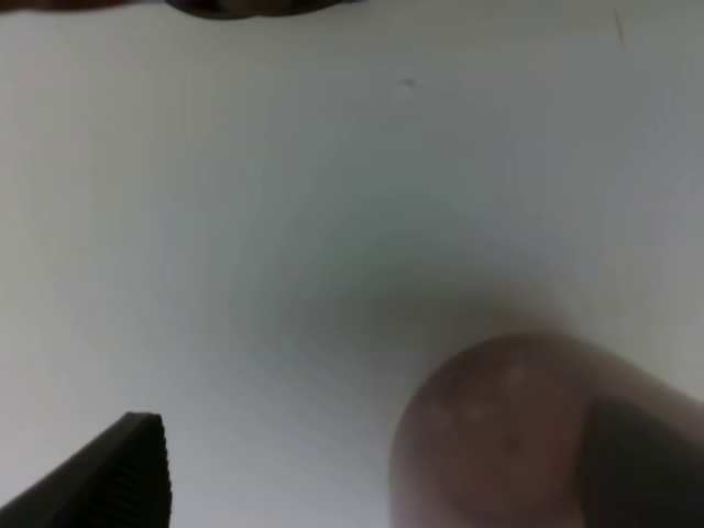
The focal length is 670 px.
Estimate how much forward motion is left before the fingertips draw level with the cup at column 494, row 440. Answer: Something like 2.2 centimetres.
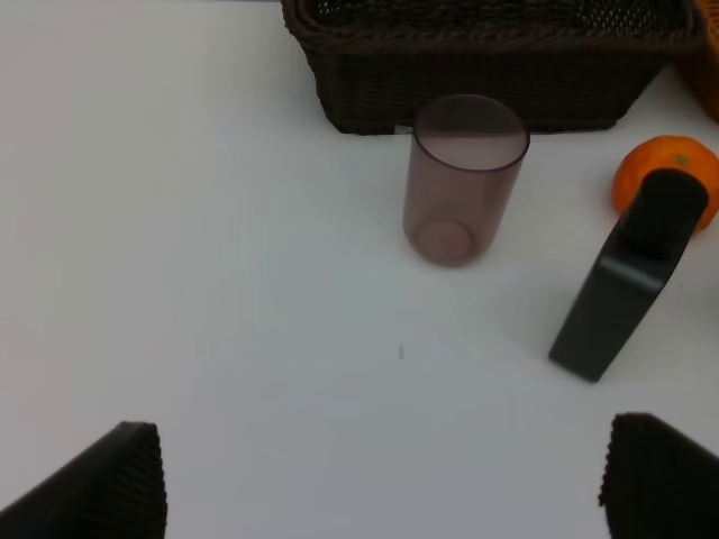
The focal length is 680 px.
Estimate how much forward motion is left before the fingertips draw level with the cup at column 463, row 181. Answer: Something like 27.3 centimetres.
